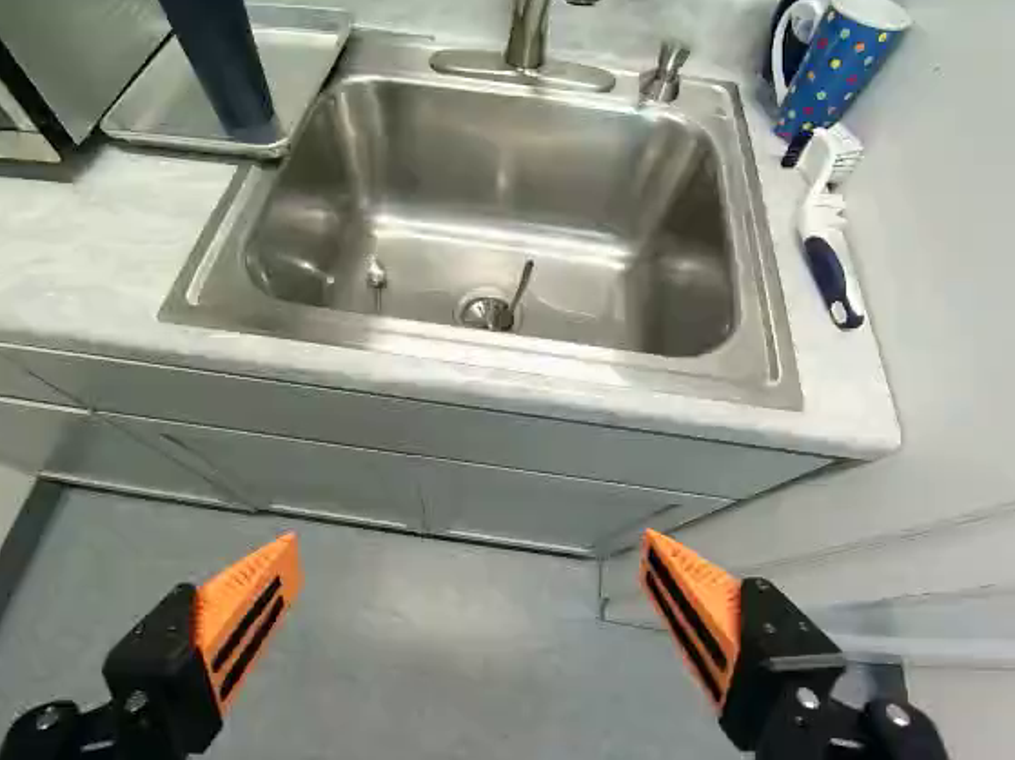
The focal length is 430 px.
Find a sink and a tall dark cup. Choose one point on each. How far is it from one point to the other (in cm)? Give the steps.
Sink: at (485, 209), depth ≈ 67.2 cm
Tall dark cup: at (220, 60), depth ≈ 41.6 cm
Difference in the image plane ≈ 27.2 cm
Depth difference = 67.2 - 41.6 = 25.6 cm
Total distance = √(difference in the image plane² + depth difference²) = √(27.2² + 25.6²) = 37.4 cm
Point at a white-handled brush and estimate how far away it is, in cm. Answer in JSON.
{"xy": [830, 236], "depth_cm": 45.5}
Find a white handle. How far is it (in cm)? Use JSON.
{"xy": [779, 51], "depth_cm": 48.6}
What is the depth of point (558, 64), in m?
0.56
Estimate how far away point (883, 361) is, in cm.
39.4
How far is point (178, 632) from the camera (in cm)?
11.4
